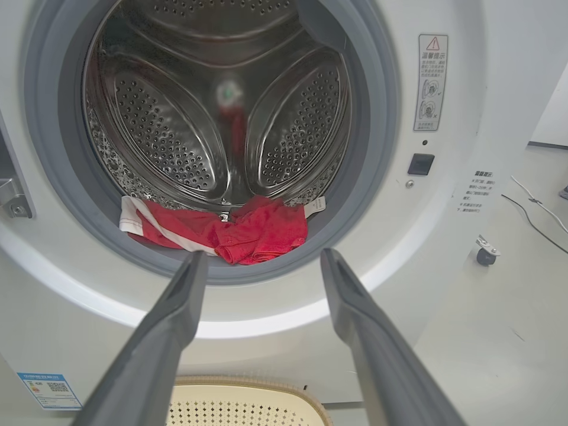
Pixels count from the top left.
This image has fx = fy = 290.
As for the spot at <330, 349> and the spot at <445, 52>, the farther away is the spot at <330, 349>.
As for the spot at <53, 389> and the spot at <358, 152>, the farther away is the spot at <53, 389>.
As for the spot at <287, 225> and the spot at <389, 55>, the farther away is the spot at <287, 225>.
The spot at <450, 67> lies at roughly 25.8 cm from the camera.
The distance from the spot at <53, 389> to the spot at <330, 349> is 42.5 cm.
